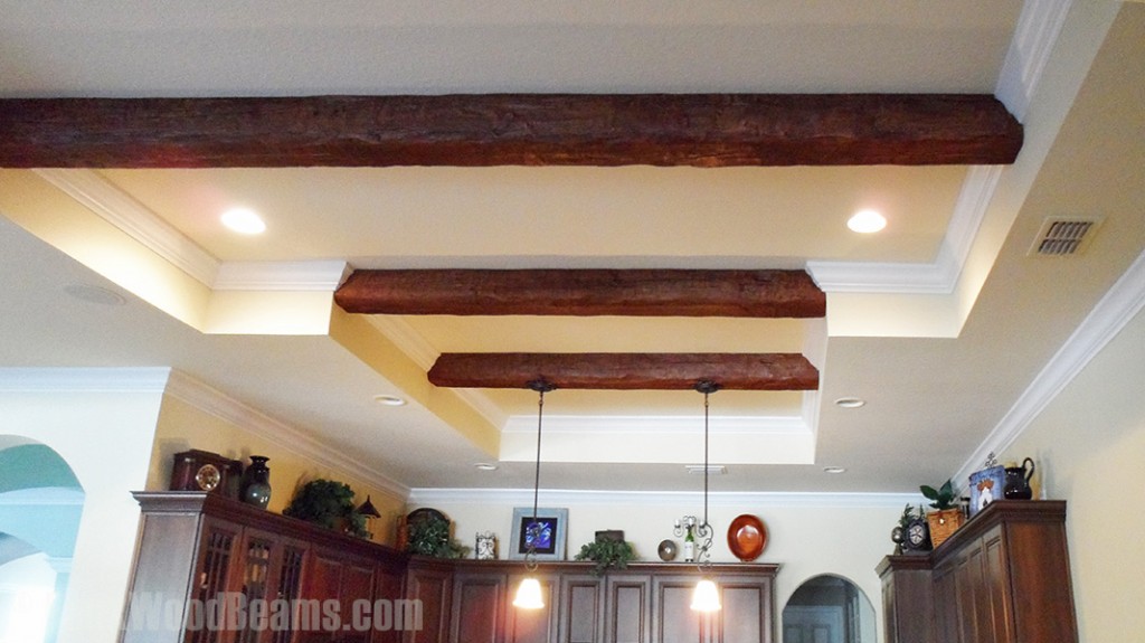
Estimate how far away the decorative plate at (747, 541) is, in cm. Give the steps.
Opposite edges: (747, 514), (747, 562)
True size ≈ 34.2 cm
Size in the image = 562 - 514 = 48 px
Focal length ≈ 960 px
Distance from the camera = focal length · true size / size in the image = 960 · 34.2 / 48 = 684.0 cm
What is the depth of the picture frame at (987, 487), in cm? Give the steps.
Opposite edges: (1003, 466), (972, 516)
True size ≈ 25.4 cm
Size in the image = √((1003 - 972)² + (516 - 466)²) = 59 px
Distance from the camera = focal length · true size / size in the image = 960 · 25.4 / 59 = 413.3 cm
